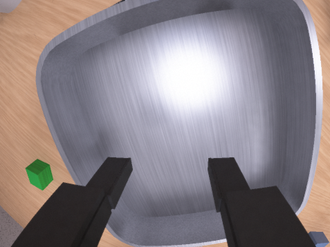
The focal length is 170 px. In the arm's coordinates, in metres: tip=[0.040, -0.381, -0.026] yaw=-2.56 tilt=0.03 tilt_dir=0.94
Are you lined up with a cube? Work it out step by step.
Cube: at (39, 174)
Going straight down, the gripper lands at: (175, 133)
Gap right in the picture ≈ -0.176 m
Gap up in the picture ≈ -0.052 m
Picture right, in the arm's axes = (cos(yaw), sin(yaw)) = (cos(-2.56), sin(-2.56)) = (-0.836, -0.549)
Picture up, in the arm's axes = (-sin(yaw), cos(yaw)) = (0.549, -0.836)
Move = gap right · picture right + gap up · picture up = -0.176 · (-0.836, -0.549) + (-0.052) · (0.549, -0.836) = (0.119, 0.140) m
Goal = tip + move = (0.040, -0.381) + (0.119, 0.140) = (0.159, -0.241) m
Distance to move = √(0.119² + 0.140²) = 0.184 m
Lined up (within 0.02 m)? 0.184 ≥ 0.02, so no
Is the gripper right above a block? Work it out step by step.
Block: at (319, 239)
Going straight down, the gripper lands at: (175, 133)
Gap right in the picture ≈ 0.264 m
Gap up in the picture ≈ -0.225 m
Picture right, in the arm's axes = (cos(yaw), sin(yaw)) = (cos(-2.56), sin(-2.56)) = (-0.836, -0.549)
Picture up, in the arm's axes = (-sin(yaw), cos(yaw)) = (0.549, -0.836)
Move = gap right · picture right + gap up · picture up = 0.264 · (-0.836, -0.549) + (-0.225) · (0.549, -0.836) = (-0.344, 0.043) m
Goal = tip + move = (0.040, -0.381) + (-0.344, 0.043) = (-0.304, -0.338) m
Distance to move = √((-0.344)² + 0.043²) = 0.347 m
Lined up (within 0.02 m)? 0.347 ≥ 0.02, so no
